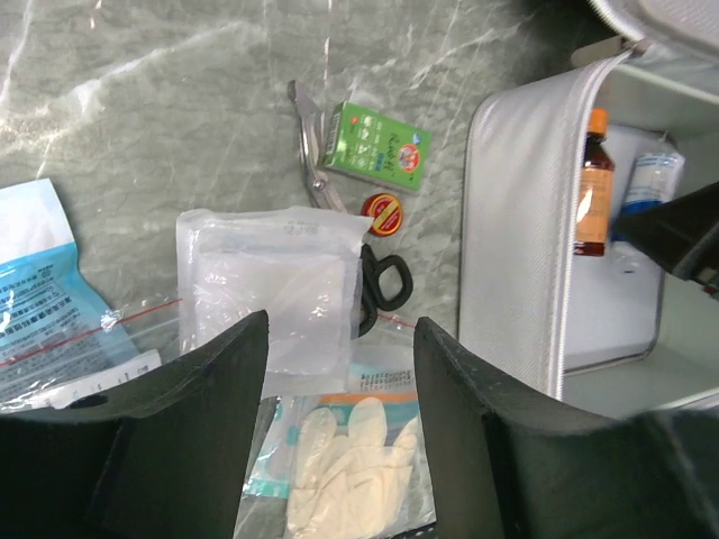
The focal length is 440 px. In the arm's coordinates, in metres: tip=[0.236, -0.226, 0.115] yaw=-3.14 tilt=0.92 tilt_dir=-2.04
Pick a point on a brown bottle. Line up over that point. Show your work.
Brown bottle: pixel (598, 173)
Spot straight below the gripper: (263, 293)
Error right in the image ≈ 0.213 m
Error up in the image ≈ 0.071 m
Image right, in the arm's axes = (cos(yaw), sin(yaw)) = (cos(-3.14), sin(-3.14)) = (-1.000, -0.002)
Image up, in the arm's axes = (-sin(yaw), cos(yaw)) = (0.002, -1.000)
Move = error right × image right + error up × image up = 0.213 × (-1.000, -0.002) + 0.071 × (0.002, -1.000) = (-0.213, -0.071) m
Goal = tip + move = (0.236, -0.226) + (-0.213, -0.071) = (0.023, -0.297) m
Length of the move = √((-0.213)² + (-0.071)²) = 0.225 m
Already lined up (within 0.02 m)? 0.225 ≥ 0.02, so no
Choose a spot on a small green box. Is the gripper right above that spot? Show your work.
Small green box: pixel (375, 148)
Spot straight below the gripper: (263, 293)
Error right in the image ≈ 0.064 m
Error up in the image ≈ 0.077 m
Image right, in the arm's axes = (cos(yaw), sin(yaw)) = (cos(-3.14), sin(-3.14)) = (-1.000, -0.002)
Image up, in the arm's axes = (-sin(yaw), cos(yaw)) = (0.002, -1.000)
Move = error right × image right + error up × image up = 0.064 × (-1.000, -0.002) + 0.077 × (0.002, -1.000) = (-0.064, -0.077) m
Goal = tip + move = (0.236, -0.226) + (-0.064, -0.077) = (0.172, -0.303) m
Length of the move = √((-0.064)² + (-0.077)²) = 0.100 m
Lined up (within 0.02 m)? 0.100 ≥ 0.02, so no
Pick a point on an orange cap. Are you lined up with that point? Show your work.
Orange cap: pixel (598, 120)
Spot straight below the gripper: (263, 293)
Error right in the image ≈ 0.220 m
Error up in the image ≈ 0.108 m
Image right, in the arm's axes = (cos(yaw), sin(yaw)) = (cos(-3.14), sin(-3.14)) = (-1.000, -0.002)
Image up, in the arm's axes = (-sin(yaw), cos(yaw)) = (0.002, -1.000)
Move = error right × image right + error up × image up = 0.220 × (-1.000, -0.002) + 0.108 × (0.002, -1.000) = (-0.220, -0.108) m
Goal = tip + move = (0.236, -0.226) + (-0.220, -0.108) = (0.016, -0.334) m
Length of the move = √((-0.220)² + (-0.108)²) = 0.245 m
Lined up (within 0.02 m)? 0.245 ≥ 0.02, so no
